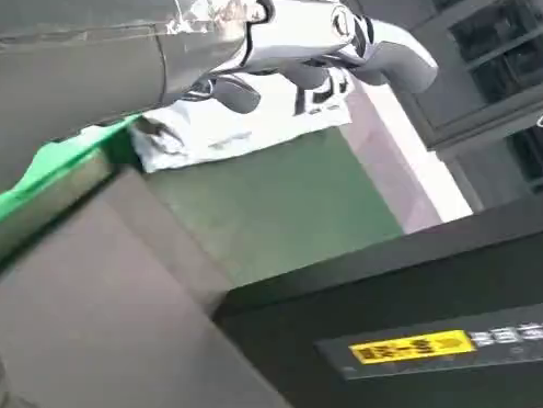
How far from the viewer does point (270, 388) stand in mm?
462

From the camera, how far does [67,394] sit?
0.336 metres

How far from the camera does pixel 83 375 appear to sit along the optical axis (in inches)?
13.68

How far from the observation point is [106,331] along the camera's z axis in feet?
1.211

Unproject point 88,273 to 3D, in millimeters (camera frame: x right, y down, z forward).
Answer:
(-140, 53, 372)

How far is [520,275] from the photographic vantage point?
0.264 metres

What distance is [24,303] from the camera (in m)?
0.335

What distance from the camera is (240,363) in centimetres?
44.7

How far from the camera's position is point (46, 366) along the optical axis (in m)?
0.332

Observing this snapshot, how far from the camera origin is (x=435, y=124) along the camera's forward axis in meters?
2.701

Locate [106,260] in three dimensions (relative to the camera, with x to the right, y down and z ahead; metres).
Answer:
(-0.130, 0.045, 0.387)
